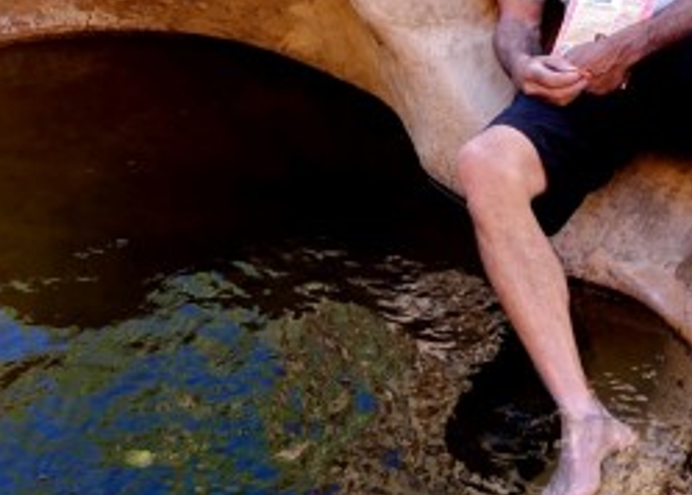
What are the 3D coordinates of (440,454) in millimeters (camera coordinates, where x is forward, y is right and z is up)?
(3385, 215, -474)

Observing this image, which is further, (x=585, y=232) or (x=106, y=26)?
(x=106, y=26)

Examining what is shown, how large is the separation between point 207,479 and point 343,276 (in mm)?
855

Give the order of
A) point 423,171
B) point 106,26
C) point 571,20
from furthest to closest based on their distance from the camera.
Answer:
point 106,26
point 423,171
point 571,20

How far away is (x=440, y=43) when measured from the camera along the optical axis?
13.1 feet

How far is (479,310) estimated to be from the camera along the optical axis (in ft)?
12.7

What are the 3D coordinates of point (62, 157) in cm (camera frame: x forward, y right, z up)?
(459, -90, 29)

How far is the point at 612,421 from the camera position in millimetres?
3220

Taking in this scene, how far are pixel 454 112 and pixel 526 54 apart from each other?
38cm

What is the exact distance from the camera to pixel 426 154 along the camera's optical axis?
13.6 feet

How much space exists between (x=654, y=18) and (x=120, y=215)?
1.71 meters

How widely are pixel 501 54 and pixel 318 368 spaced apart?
0.92 metres

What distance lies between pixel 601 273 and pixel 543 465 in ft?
2.01

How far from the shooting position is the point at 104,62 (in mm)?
5069

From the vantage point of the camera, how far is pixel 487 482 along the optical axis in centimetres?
330

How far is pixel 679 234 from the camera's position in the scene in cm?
363

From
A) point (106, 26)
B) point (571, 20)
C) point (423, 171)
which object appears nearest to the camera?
point (571, 20)

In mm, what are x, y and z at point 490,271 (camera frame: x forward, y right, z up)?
(3339, 326, -53)

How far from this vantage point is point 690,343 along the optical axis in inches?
137

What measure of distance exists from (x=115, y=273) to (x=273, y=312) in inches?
19.6

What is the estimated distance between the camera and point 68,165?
4.55 m

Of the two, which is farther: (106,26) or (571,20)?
(106,26)
